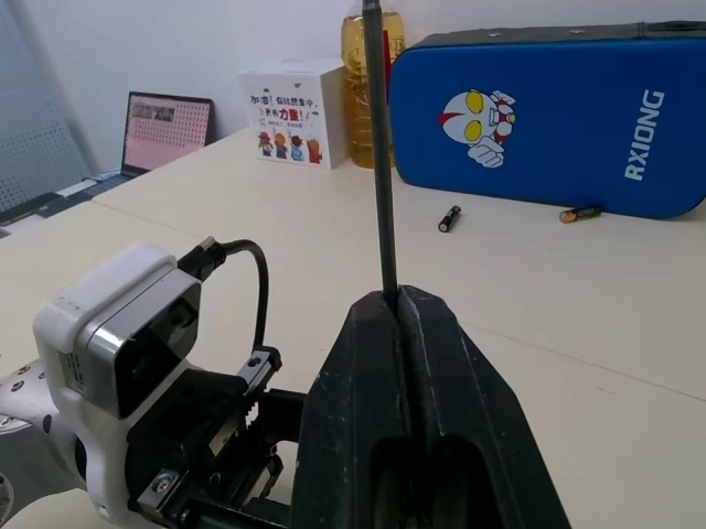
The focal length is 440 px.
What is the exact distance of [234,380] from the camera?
0.625 feet

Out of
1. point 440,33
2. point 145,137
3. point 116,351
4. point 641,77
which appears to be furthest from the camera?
point 145,137

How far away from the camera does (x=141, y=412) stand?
0.548 feet

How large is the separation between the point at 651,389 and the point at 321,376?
343mm

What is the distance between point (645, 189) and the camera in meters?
0.477

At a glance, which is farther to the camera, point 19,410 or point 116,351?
point 19,410

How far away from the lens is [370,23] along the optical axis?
0.237 ft

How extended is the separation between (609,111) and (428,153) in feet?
0.685

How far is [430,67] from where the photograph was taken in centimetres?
52.5

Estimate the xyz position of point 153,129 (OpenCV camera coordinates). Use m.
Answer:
(-0.480, -0.328, 1.059)

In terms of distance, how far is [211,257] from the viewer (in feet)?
0.649

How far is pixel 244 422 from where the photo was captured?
192 millimetres

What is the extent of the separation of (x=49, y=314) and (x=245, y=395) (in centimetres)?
8.2

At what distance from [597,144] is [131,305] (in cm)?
50.3

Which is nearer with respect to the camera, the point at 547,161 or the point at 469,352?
the point at 469,352

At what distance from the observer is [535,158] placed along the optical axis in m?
0.517

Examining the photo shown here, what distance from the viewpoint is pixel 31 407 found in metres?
0.196

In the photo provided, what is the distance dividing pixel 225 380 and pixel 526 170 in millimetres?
464

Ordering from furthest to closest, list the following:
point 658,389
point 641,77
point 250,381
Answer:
point 641,77, point 658,389, point 250,381

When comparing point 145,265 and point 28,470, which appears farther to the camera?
point 28,470

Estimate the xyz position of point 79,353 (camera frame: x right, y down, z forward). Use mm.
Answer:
(-89, 30, 141)

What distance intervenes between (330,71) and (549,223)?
0.385 m

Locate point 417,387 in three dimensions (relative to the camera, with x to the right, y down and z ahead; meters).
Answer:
(0.011, 0.019, 0.067)
